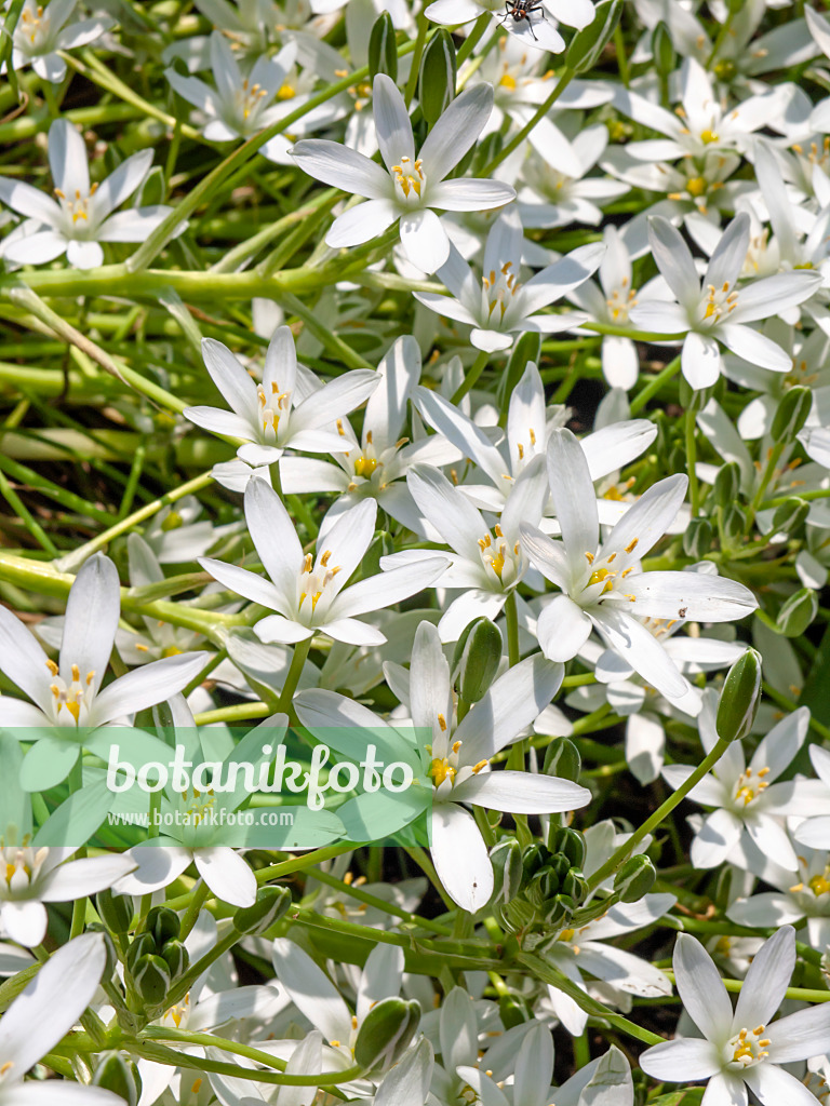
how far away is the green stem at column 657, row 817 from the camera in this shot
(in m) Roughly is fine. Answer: 0.28m
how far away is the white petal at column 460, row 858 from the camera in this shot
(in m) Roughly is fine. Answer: 0.28m
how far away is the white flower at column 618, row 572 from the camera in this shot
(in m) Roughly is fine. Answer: 0.30m
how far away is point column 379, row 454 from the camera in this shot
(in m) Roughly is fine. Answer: 0.33m
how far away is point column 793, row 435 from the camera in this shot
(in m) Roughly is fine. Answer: 0.35m
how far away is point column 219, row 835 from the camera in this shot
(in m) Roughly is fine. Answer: 0.28m
